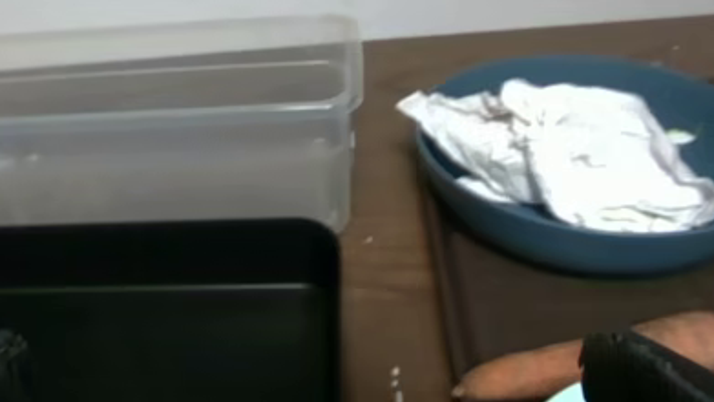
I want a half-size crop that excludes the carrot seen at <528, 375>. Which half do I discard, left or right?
right
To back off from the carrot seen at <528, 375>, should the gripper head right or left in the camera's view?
left
